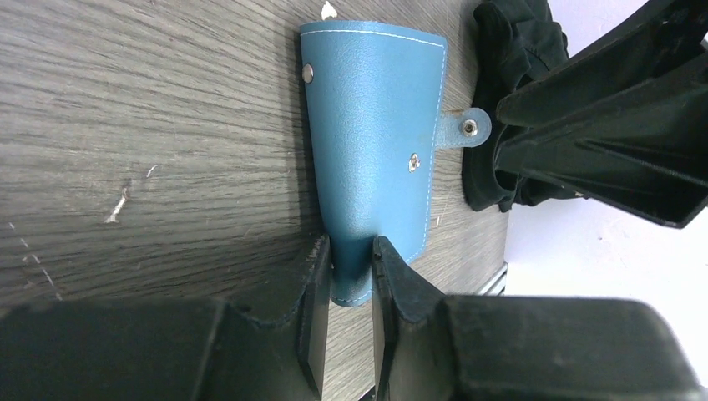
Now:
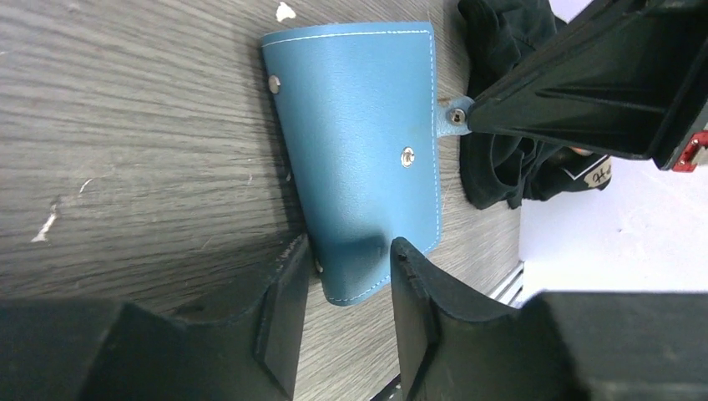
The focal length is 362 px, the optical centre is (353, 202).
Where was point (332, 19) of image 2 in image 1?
[367, 19]
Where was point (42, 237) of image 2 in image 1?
[114, 218]
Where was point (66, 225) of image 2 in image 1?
[133, 208]
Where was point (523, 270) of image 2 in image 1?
[506, 271]
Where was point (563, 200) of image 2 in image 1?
[551, 207]
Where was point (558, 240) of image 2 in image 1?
[541, 244]
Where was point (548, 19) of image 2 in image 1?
[556, 33]
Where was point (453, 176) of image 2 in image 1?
[456, 178]
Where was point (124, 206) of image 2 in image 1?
[182, 192]
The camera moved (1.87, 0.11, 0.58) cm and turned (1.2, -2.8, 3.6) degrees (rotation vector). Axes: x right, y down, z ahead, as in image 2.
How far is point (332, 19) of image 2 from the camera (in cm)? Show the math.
In image 1: (367, 19)
Lens distortion: small
With the camera's turn undone = (367, 19) rotated by (-1.2, 2.8, -3.6) degrees = (373, 27)
Parallax in x = 373 − 332 = 41 px
Pixels from centre = 373 − 353 = 20 px
Depth = (focal length × move right − pixels from centre × move ahead) ÷ parallax = (362 × 1.87 − 20 × 0.58) ÷ 41 = (676.94 − 11.6) ÷ 41 = 665.34 ÷ 41 = 16.2 cm
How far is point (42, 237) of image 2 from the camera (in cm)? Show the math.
In image 1: (114, 218)
Lens distortion: small
With the camera's turn undone = (114, 218) rotated by (-1.2, 2.8, -3.6) degrees = (140, 239)
Parallax in x = 140 − 42 = 98 px
Pixels from centre = 140 − 353 = -213 px
Depth = (focal length × move right − pixels from centre × move ahead) ÷ parallax = (362 × 1.87 − (-213) × 0.58) ÷ 98 = (676.94 − (-123.54)) ÷ 98 = 800.48 ÷ 98 = 8.2 cm
